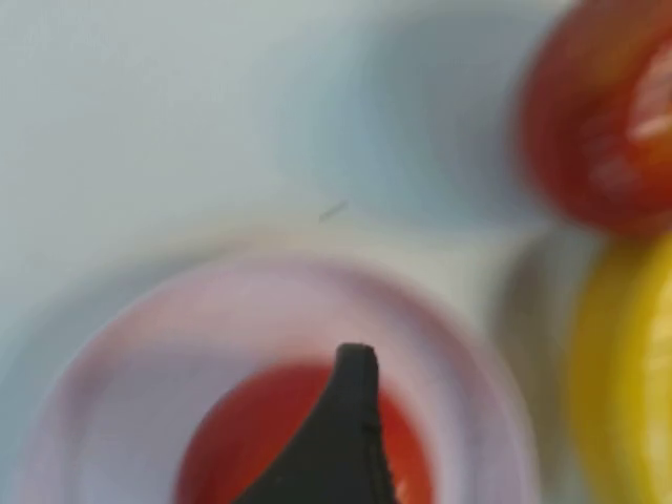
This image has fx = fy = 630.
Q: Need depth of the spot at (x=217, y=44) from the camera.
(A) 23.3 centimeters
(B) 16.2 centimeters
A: (A)
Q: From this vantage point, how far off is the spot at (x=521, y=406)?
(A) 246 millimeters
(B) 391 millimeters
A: (A)
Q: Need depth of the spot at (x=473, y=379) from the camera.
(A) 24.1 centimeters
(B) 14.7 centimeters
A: (A)
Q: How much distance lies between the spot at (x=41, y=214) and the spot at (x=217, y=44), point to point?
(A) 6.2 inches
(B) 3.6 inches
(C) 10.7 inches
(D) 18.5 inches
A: (B)
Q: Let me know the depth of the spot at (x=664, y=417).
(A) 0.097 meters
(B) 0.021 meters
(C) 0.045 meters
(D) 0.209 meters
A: (D)
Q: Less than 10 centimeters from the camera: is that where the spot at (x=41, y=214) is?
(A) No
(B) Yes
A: (A)
